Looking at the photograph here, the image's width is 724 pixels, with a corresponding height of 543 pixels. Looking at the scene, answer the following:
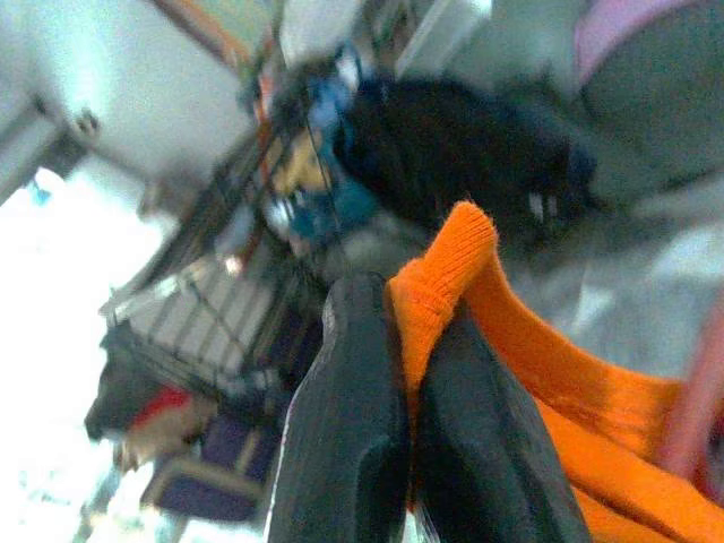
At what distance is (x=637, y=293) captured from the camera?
1014 millimetres

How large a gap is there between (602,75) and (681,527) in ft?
3.195

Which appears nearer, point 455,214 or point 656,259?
point 455,214

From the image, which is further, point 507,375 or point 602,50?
point 602,50

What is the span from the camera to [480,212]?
0.253 feet

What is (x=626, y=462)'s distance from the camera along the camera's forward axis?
87 mm

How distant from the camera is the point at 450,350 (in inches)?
2.56

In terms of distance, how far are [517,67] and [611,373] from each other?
97.8cm

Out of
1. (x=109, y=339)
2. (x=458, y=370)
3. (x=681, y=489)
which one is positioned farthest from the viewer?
(x=109, y=339)

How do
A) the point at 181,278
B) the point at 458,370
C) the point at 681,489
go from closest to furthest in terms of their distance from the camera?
the point at 458,370 < the point at 681,489 < the point at 181,278

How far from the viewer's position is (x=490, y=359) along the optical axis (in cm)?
6.3

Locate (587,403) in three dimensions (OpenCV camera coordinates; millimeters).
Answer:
(49, 29, 101)

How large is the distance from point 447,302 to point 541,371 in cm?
4.3

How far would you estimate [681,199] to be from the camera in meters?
1.051

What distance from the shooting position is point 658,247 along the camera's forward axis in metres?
1.032

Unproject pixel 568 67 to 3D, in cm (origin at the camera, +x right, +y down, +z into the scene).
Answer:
(40.4, -40.8, 90.4)

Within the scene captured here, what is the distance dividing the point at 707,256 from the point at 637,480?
1071 mm

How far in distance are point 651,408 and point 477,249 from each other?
0.062m

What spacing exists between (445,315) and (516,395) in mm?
15

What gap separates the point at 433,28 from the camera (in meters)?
1.145

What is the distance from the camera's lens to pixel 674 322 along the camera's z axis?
91.4 cm

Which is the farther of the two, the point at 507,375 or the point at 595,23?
the point at 595,23

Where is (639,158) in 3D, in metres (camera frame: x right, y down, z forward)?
(0.605, -0.249, 1.001)
